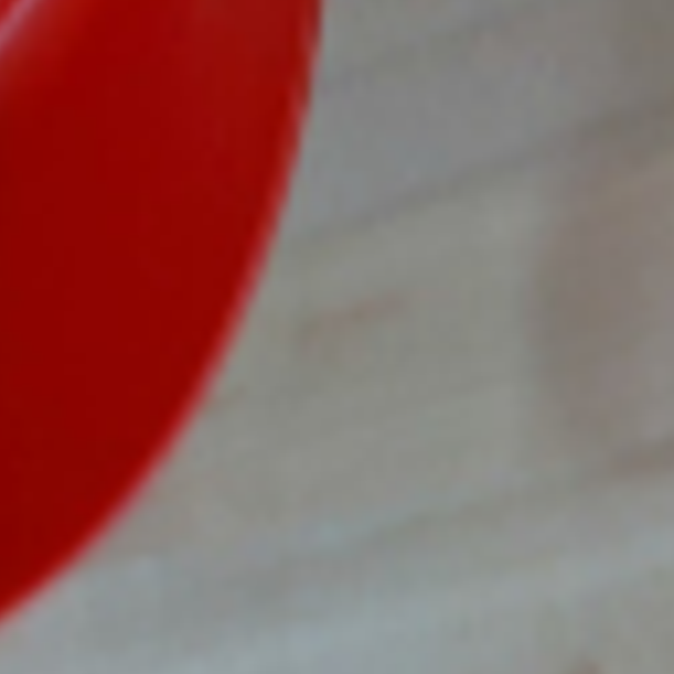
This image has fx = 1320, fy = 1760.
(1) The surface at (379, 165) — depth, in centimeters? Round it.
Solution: 16 centimeters
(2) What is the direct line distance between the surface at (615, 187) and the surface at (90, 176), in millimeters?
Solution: 71 millimeters
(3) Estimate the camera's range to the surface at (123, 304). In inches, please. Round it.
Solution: 5 inches
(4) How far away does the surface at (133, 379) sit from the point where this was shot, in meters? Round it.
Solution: 0.12 meters
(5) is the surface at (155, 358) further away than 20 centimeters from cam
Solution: No
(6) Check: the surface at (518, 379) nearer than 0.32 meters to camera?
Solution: Yes
